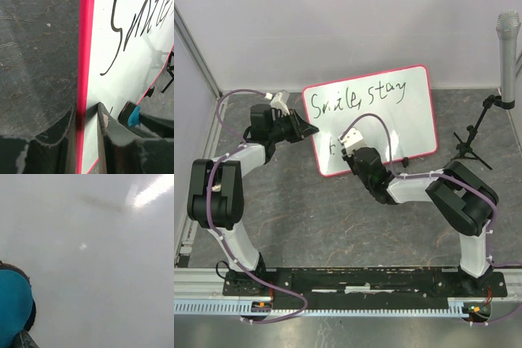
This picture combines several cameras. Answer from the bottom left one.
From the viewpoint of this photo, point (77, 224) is 14 cm away.
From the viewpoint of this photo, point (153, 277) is 15 cm away.
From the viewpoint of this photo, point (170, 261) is 15 cm away.
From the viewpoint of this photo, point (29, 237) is 14 cm away.
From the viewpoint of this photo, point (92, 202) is 14 cm away.
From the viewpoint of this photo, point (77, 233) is 14 cm away.
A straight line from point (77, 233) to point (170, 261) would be 4 cm long.
